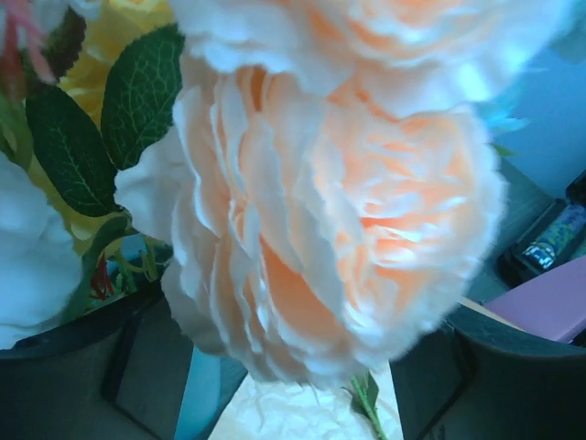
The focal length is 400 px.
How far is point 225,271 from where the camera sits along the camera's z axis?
0.072m

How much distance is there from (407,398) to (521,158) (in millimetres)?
835

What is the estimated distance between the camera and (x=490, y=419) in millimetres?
66

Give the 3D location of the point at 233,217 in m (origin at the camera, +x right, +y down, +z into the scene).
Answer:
(-0.010, 0.000, 0.069)

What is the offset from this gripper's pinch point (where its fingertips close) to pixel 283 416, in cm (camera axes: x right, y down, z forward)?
(-0.8, 18.7, 26.1)

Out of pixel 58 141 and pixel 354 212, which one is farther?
pixel 58 141

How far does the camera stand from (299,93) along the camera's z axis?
64 millimetres

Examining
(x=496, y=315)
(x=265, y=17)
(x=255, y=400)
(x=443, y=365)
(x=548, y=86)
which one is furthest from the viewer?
(x=548, y=86)

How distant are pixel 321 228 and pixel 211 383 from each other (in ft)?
1.265

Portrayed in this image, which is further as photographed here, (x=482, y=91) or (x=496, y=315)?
(x=496, y=315)

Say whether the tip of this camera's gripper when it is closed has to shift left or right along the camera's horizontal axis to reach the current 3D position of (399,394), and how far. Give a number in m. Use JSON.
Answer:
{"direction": "right", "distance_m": 0.035}

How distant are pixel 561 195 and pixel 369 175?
0.850m

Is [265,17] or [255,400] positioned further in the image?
[255,400]

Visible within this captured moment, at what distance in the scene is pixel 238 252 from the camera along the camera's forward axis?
0.070 metres

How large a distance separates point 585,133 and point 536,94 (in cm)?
11.5

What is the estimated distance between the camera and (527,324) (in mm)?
437

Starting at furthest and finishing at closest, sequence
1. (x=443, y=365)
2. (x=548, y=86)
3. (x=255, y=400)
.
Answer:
(x=548, y=86), (x=255, y=400), (x=443, y=365)

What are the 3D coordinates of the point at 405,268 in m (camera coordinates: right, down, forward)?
(0.020, 0.009, 0.071)

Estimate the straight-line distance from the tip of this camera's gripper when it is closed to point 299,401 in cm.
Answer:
32.7

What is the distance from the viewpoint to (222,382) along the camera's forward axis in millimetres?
418

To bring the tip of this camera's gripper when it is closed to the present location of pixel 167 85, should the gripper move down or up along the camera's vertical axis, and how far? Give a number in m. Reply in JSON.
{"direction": "up", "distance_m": 0.053}

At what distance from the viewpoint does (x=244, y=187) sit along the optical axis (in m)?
0.068

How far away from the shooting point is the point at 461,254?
72mm

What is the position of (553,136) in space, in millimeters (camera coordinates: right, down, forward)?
(497, -160, 743)

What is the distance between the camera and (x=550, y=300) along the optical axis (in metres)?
0.420

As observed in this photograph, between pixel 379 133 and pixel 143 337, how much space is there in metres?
0.071

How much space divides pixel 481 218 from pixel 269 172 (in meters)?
0.040
